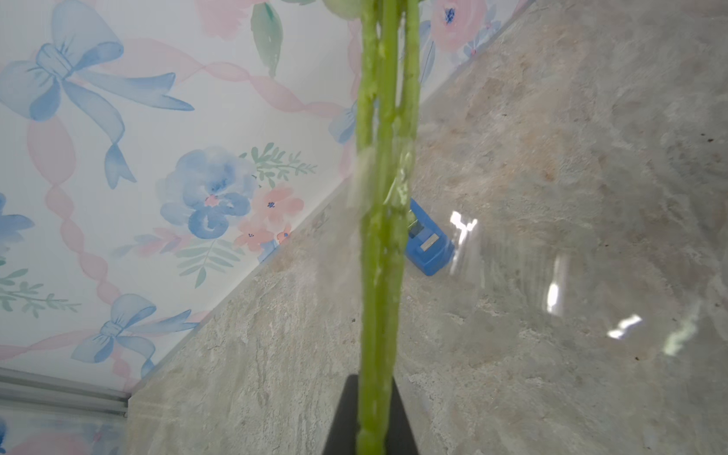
The camera sees the spot at (39, 330) at a depth of 17.6 inches.
The scene depth at the spot at (602, 120) is 15.1 inches.
From the viewpoint of this photo, the spot at (213, 374) is 18.7 inches away.
The spot at (457, 408) has a depth from the camera of 11.6 inches.
Looking through the camera, the spot at (223, 157) is about 18.6 inches away.
